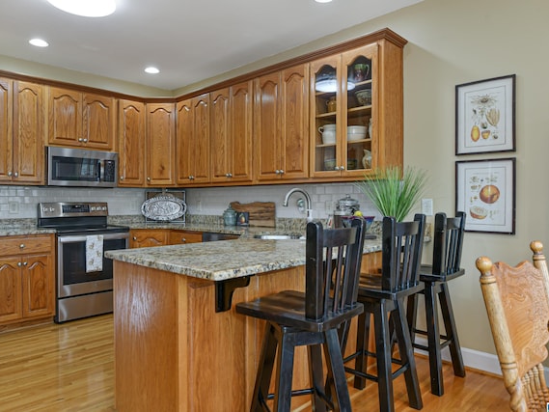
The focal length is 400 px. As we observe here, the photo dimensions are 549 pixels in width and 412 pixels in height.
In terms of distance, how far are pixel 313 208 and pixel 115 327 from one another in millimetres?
2181

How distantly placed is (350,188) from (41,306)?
119 inches

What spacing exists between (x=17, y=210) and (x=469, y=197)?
4.15 metres

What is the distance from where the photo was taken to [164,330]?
170cm

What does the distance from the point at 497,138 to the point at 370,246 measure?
111 cm

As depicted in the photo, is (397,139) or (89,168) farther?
(89,168)

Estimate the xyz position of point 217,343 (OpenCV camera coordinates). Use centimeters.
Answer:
(-25, 61, 174)

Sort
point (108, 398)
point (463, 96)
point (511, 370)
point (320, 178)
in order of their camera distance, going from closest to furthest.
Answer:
point (511, 370)
point (108, 398)
point (463, 96)
point (320, 178)

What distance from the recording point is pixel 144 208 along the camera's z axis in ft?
16.2

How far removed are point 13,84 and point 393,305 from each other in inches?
152

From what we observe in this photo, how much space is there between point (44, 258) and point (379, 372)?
315cm

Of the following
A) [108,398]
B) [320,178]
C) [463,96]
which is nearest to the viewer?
[108,398]

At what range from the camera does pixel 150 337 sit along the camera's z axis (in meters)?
1.78

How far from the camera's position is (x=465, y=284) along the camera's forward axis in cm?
278

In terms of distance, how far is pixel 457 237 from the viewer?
243 cm

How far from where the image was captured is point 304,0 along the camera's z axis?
2.90 m

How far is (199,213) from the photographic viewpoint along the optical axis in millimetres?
5020

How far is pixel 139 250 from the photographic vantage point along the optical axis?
6.72 ft

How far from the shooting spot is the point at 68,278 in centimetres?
374

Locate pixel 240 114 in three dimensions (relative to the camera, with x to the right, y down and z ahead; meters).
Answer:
(-0.33, -0.90, 3.92)

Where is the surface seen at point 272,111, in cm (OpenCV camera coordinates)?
(-2, -86, 362)

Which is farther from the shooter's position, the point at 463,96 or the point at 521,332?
the point at 463,96

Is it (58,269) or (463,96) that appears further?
(58,269)
